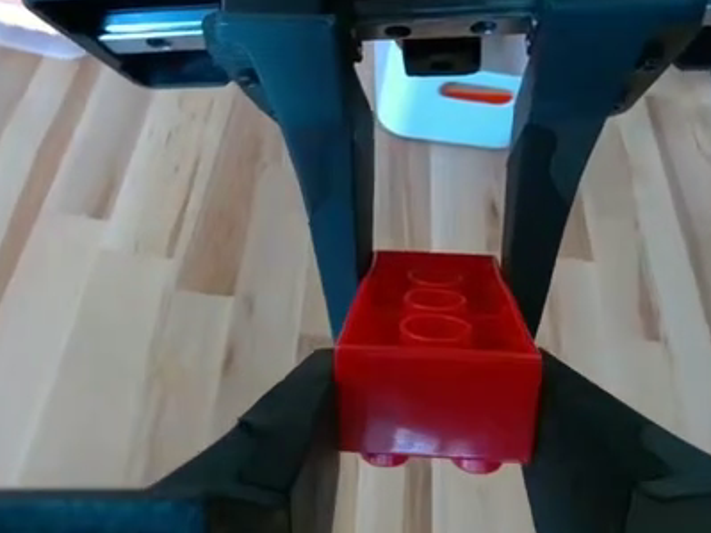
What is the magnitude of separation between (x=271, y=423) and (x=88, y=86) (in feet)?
1.439

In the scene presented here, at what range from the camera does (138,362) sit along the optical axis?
0.335 m

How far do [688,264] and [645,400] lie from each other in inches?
5.42

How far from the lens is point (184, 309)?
358mm

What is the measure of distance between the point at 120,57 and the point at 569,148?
0.113 meters

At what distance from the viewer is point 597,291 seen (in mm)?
422

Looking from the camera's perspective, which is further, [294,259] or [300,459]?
[294,259]

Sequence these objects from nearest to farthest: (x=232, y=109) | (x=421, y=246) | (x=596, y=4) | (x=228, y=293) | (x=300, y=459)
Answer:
(x=300, y=459) < (x=596, y=4) < (x=228, y=293) < (x=421, y=246) < (x=232, y=109)

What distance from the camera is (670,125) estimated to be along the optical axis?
1.785 feet

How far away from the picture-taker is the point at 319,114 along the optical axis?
4.99 inches

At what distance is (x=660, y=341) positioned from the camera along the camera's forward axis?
0.408m

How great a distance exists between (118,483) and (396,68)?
0.323 metres

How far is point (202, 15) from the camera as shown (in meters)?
0.135

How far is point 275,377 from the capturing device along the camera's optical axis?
0.346 meters

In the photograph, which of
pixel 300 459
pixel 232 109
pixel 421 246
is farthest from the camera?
pixel 232 109

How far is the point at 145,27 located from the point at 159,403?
237 mm

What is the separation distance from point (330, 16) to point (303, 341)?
0.864 ft

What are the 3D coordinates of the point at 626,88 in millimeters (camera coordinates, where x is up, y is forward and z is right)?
(39, 124, 59)

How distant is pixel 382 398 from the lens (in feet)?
0.294

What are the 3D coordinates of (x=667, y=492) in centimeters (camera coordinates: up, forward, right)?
(-2.3, 5.8, 3.2)

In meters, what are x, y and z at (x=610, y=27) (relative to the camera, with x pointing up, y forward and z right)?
(0.049, 0.116, 0.052)

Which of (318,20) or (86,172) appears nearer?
(318,20)

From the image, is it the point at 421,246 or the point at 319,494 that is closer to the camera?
the point at 319,494
